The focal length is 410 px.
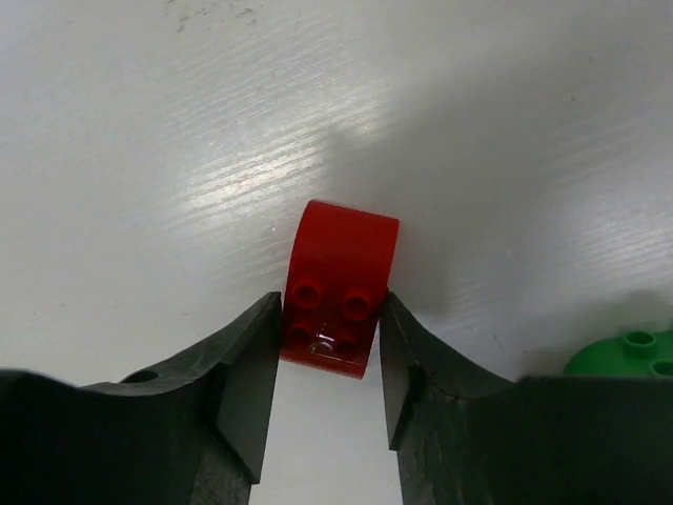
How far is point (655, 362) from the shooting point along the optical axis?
12.1 cm

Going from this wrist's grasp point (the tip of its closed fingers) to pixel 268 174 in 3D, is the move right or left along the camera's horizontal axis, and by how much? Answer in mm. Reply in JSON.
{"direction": "left", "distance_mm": 20}

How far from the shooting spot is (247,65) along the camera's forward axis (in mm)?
128

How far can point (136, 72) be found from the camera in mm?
134

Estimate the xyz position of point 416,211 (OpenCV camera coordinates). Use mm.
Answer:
(24, -12, 137)

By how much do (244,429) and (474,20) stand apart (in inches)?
4.82

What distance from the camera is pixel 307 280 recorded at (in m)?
0.128

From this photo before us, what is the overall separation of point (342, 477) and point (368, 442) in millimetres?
25

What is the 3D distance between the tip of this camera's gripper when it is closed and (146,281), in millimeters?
74

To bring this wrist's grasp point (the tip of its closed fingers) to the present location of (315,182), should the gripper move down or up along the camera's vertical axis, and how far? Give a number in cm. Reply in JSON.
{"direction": "up", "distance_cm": 4.1}

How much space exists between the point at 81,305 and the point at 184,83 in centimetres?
10.3

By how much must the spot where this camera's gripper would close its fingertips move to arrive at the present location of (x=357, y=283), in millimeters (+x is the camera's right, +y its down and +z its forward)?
(9, -9, -21)

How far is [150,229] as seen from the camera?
153mm

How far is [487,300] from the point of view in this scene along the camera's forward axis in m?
0.144

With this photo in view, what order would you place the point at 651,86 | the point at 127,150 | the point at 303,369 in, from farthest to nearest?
the point at 303,369 > the point at 127,150 > the point at 651,86

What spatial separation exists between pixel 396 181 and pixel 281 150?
0.039 m

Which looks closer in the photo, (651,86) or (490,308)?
(651,86)

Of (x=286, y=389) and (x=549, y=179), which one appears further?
(x=286, y=389)

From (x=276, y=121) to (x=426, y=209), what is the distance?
5.7 centimetres

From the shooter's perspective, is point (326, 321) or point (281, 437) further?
point (281, 437)

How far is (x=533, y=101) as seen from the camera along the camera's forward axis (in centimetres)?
12.0

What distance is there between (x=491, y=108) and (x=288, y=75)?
63 millimetres

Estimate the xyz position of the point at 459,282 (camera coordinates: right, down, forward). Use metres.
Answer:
(0.039, 0.011, 0.143)

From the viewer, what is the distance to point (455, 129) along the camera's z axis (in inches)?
4.96

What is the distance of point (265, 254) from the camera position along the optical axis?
150 millimetres

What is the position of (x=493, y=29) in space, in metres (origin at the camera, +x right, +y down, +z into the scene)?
(0.042, -0.062, 0.116)

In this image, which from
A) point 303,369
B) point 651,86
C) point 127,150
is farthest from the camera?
point 303,369
